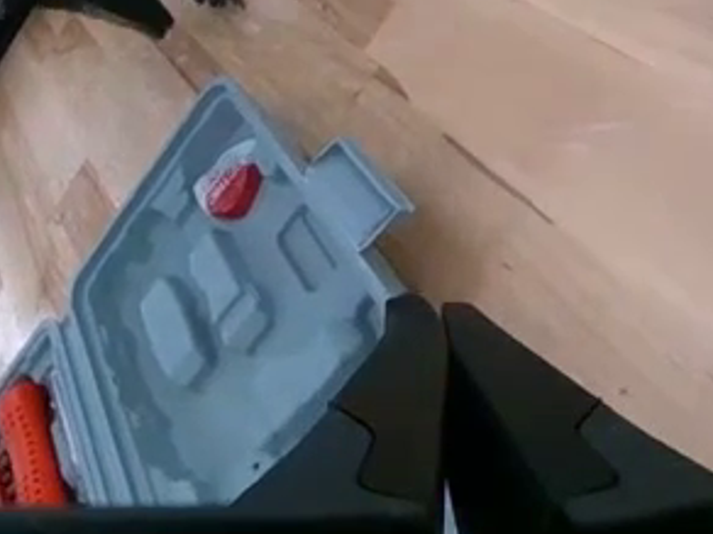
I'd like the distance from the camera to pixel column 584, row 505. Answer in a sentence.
Pixel column 584, row 505 has a depth from the camera of 2.3 in.

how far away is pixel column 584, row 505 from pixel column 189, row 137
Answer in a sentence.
The distance of pixel column 189, row 137 from pixel column 584, row 505 is about 11.1 in.

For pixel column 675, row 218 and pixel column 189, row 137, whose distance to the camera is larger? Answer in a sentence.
Out of pixel column 675, row 218 and pixel column 189, row 137, the one further from the camera is pixel column 189, row 137.

